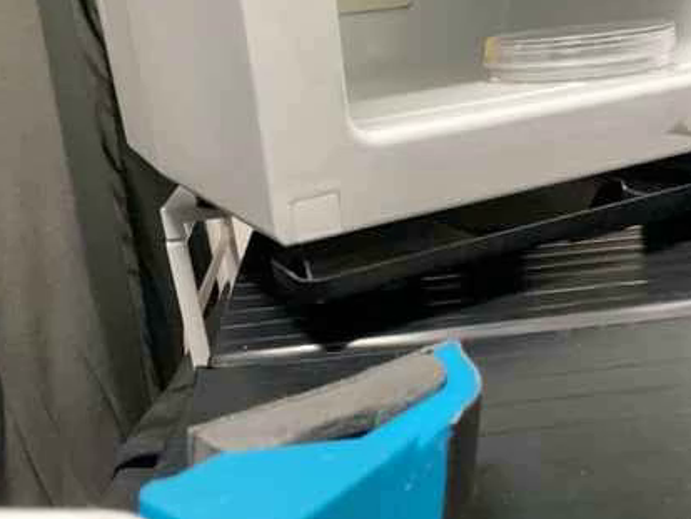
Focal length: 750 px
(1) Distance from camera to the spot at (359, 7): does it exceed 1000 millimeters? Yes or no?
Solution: No
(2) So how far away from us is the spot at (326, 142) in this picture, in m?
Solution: The depth is 0.265 meters.
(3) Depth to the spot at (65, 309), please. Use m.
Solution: Somewhere near 0.815 meters.
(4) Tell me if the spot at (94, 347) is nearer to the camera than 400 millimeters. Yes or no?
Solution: No
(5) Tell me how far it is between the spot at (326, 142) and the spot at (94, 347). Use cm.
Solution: Roughly 66.8 centimeters in a straight line.
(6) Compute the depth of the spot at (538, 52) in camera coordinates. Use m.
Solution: That's 0.361 meters.
